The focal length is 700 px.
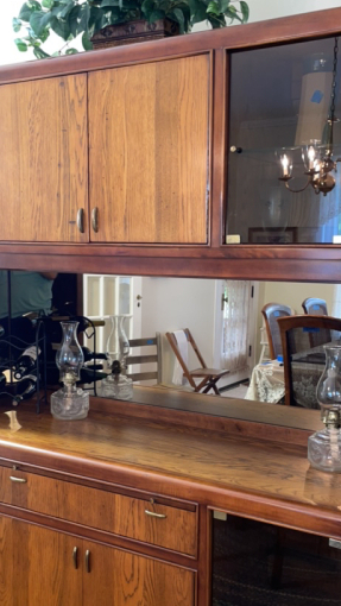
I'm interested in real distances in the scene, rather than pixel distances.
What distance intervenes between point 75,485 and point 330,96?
132 cm

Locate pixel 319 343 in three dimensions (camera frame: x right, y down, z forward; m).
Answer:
(0.46, 0.13, 2.16)

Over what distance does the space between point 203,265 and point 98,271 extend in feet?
1.30

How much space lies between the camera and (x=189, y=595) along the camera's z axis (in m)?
1.93

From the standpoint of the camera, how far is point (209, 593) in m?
1.91

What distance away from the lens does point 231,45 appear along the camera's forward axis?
1.91 metres

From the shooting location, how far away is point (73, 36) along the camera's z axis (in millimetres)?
2392

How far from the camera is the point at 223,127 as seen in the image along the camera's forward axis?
1.92 m

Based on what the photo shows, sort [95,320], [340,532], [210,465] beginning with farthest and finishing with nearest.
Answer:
[95,320] > [210,465] > [340,532]

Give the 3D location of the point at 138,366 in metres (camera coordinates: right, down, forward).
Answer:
(-0.12, 0.23, 2.56)

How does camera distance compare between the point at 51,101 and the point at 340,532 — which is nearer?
the point at 340,532

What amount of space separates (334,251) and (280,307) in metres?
0.46

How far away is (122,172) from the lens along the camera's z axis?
6.97 feet

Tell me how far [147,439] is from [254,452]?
369 mm

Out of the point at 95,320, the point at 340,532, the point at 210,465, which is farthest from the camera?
the point at 95,320

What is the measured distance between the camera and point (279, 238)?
6.14 ft

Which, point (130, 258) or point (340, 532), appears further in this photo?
point (130, 258)

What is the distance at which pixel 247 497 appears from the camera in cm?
183

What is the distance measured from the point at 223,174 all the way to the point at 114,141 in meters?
0.40

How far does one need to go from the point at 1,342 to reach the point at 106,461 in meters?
0.82

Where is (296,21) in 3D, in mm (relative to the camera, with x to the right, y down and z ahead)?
(313, -694, 1805)

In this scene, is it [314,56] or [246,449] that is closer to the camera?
[314,56]

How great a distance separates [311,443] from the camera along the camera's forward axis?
2050mm
